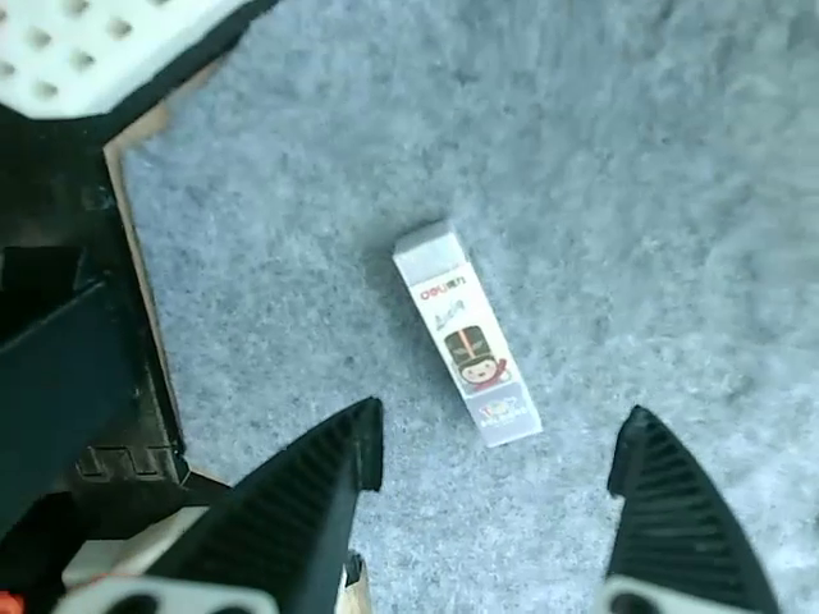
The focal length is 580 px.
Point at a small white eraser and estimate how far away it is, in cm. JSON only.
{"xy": [430, 259], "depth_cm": 14.0}
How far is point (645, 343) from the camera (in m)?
0.158
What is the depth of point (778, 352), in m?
0.158
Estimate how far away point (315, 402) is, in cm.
16.8
